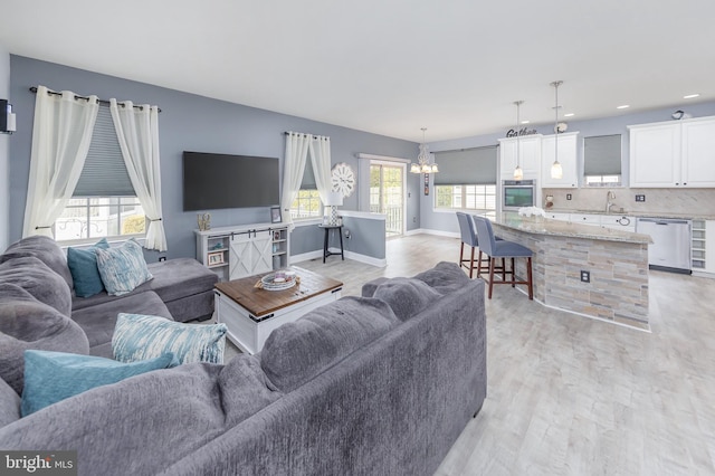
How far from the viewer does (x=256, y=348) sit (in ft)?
7.74

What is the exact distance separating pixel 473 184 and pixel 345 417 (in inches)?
307

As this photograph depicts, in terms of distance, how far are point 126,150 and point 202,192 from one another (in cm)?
100

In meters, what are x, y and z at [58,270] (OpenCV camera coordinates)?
(-2.22, 0.24, 2.29)

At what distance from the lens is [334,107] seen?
5051 mm

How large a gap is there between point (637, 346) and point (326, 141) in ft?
17.6

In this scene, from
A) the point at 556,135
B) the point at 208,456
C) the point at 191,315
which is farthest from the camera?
the point at 556,135

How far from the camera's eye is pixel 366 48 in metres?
2.98

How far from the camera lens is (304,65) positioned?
133 inches

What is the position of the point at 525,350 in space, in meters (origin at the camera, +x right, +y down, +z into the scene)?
(1.42, 0.95, 2.61)

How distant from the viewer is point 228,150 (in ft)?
15.7

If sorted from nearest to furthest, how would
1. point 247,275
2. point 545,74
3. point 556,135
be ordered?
1. point 545,74
2. point 247,275
3. point 556,135

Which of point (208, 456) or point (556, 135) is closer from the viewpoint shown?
point (208, 456)

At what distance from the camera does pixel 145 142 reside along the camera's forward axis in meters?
3.87

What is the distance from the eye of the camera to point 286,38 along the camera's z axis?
2793 mm

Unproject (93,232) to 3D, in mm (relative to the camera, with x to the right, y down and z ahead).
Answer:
(-3250, -62, 3791)

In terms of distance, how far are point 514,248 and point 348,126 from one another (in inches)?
170

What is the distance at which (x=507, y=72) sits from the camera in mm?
3572

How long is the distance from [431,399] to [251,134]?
15.9 ft

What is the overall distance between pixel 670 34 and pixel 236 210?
5.41 metres

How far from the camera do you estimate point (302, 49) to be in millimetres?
3002

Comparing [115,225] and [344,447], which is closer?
[344,447]

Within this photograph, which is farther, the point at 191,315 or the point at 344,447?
the point at 191,315
